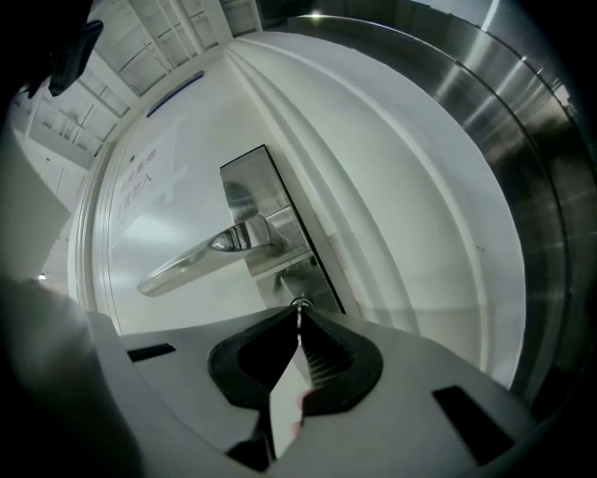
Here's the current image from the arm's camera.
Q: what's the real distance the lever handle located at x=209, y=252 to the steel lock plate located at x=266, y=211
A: 7.7 cm
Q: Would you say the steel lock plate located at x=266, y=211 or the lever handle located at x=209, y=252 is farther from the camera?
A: the steel lock plate
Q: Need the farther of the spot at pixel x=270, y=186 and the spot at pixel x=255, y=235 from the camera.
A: the spot at pixel x=270, y=186
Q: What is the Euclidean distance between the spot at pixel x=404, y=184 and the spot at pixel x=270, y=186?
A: 12.7 cm
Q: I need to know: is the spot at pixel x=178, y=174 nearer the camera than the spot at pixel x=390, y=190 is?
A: no
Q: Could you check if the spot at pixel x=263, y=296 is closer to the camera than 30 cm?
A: yes
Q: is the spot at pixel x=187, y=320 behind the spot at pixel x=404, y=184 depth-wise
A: yes
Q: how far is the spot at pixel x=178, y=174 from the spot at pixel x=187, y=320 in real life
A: 22.6 cm
